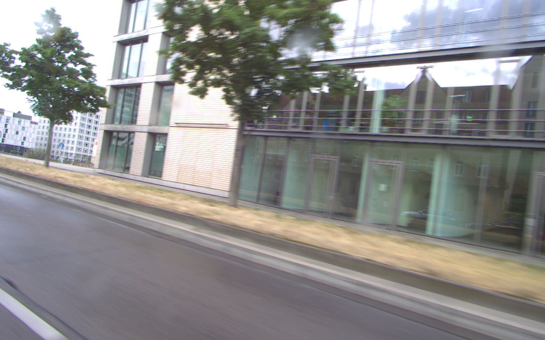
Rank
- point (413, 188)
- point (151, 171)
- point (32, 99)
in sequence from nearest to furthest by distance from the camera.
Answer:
point (413, 188)
point (32, 99)
point (151, 171)

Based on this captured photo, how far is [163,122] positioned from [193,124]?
15.1 ft

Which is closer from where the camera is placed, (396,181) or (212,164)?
(396,181)

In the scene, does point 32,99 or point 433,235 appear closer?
point 433,235

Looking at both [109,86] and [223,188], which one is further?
[109,86]

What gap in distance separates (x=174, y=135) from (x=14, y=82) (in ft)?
33.0

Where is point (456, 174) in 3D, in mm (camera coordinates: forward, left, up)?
(13771, -8359, -220)

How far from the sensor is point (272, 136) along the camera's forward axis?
17269 millimetres

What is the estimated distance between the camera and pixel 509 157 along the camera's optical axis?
12.7 meters

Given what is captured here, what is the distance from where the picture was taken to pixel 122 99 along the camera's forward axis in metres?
25.2

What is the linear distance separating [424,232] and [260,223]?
30.0 feet

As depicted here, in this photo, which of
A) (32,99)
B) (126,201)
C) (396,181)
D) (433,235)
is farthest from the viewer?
(32,99)

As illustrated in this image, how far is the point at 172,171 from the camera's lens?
20.4 metres

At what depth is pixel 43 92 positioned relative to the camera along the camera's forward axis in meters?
17.9

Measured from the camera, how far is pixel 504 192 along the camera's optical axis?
18617 millimetres

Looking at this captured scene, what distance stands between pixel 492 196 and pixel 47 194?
830 inches

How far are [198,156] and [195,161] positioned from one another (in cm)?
42

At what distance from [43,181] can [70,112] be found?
12.4m

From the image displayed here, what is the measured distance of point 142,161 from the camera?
22.1m

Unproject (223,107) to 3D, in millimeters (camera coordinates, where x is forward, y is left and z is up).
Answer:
(18664, 3043, 3735)

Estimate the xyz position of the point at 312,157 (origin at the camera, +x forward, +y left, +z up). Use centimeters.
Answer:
(1585, -212, 64)

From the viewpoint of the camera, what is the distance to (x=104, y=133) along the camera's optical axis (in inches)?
982

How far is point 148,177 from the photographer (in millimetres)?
22188
